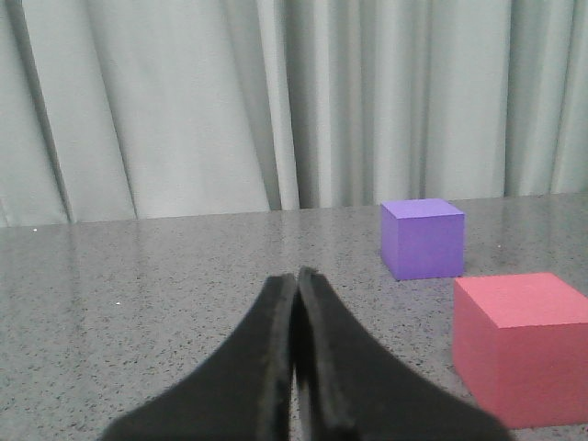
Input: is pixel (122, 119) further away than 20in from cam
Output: Yes.
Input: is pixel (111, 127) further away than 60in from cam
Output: No.
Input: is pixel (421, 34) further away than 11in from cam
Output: Yes.
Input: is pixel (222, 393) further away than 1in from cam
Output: Yes.
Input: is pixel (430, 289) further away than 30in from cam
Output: No.
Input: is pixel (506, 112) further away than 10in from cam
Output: Yes.
